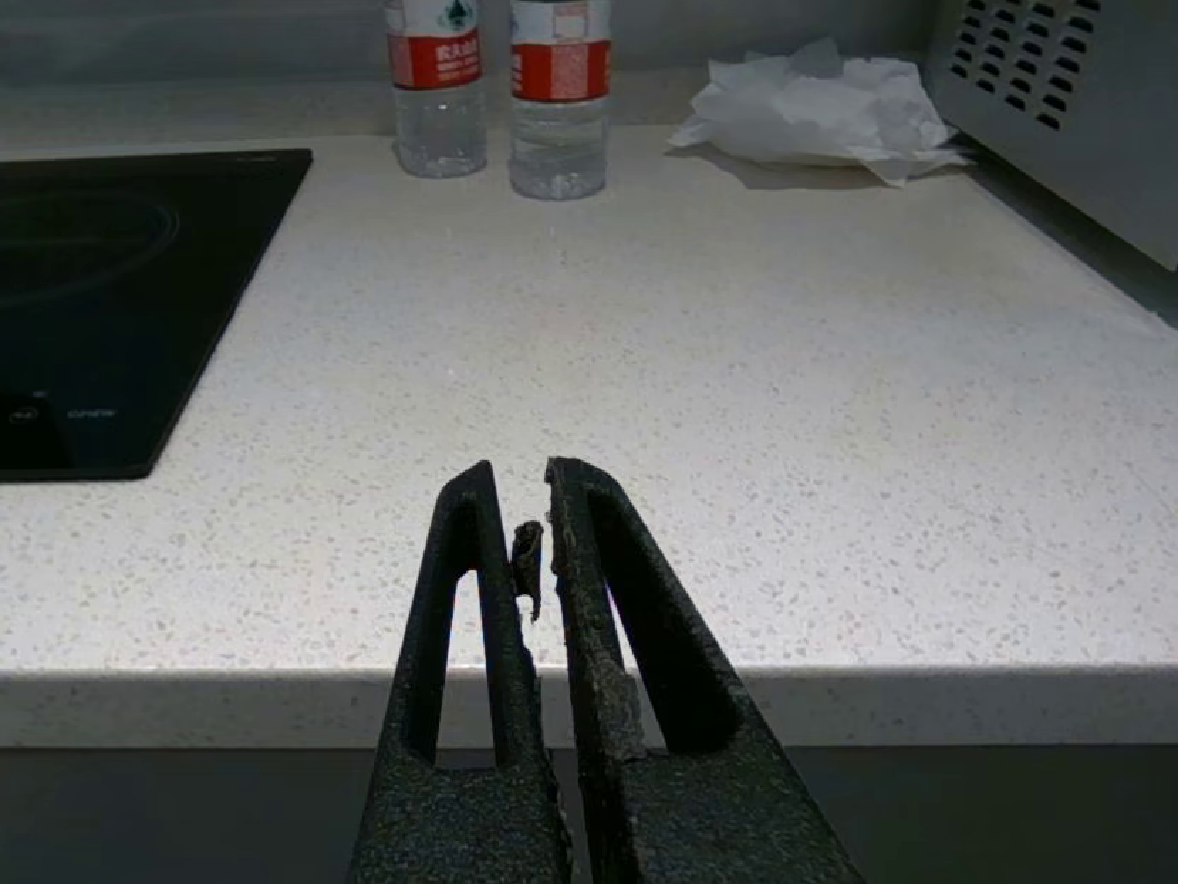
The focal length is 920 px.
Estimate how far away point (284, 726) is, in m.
0.294
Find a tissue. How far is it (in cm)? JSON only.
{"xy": [809, 108], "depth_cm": 59.8}
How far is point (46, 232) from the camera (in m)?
0.568
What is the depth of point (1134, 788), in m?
0.299
